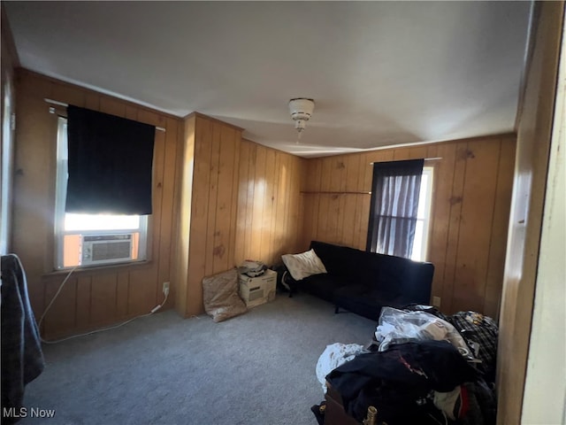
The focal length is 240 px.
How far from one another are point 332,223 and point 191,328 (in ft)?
8.74

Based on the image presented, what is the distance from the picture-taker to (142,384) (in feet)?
5.68

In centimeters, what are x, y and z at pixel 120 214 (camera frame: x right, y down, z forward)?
(-162, 2, 235)

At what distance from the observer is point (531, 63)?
1.10 m

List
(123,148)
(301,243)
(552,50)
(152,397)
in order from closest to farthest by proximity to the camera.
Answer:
(552,50)
(152,397)
(123,148)
(301,243)

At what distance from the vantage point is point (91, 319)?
7.52ft

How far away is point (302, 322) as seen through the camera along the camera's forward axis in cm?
276

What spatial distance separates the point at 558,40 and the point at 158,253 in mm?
3105

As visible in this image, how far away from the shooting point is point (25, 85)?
73.3 inches

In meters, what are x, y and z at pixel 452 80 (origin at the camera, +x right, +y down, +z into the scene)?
(1.12, -0.88, 1.56)

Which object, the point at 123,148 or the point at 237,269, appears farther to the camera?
the point at 237,269

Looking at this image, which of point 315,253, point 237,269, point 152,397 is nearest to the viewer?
point 152,397

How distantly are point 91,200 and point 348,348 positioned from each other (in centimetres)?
262

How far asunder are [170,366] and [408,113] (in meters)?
3.00

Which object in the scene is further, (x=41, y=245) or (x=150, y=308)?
(x=150, y=308)

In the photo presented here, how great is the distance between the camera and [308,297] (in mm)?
3508

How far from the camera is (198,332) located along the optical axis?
2.43 m

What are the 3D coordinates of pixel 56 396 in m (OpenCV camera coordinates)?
(-1.51, 1.23, 1.57)

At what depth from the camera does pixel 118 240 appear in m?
2.41

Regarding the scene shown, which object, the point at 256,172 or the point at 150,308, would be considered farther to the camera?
the point at 256,172

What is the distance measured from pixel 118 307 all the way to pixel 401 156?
12.9ft

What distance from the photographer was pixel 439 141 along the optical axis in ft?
9.68

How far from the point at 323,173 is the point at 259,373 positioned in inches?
129
